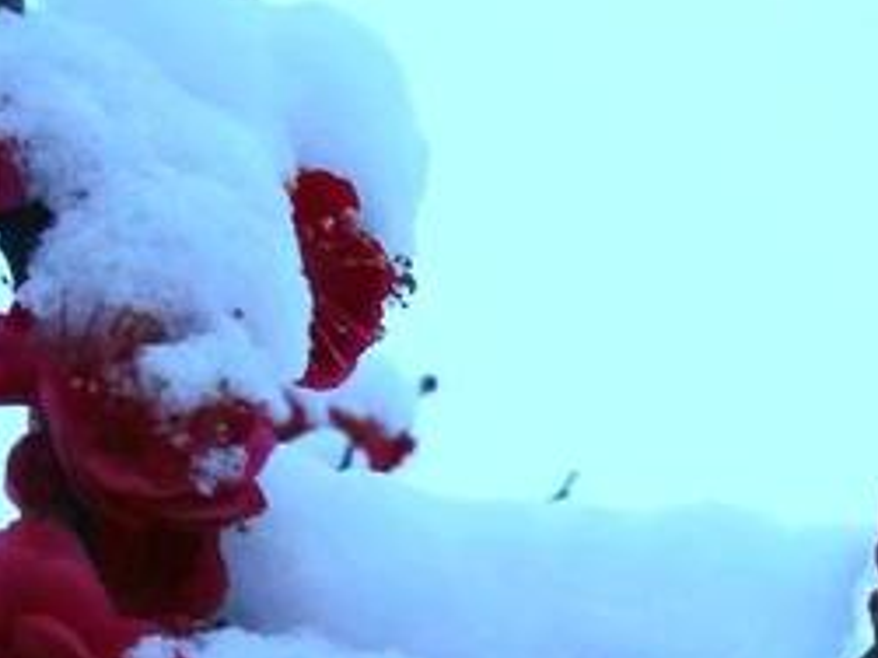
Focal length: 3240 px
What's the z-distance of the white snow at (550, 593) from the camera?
25.2 centimeters
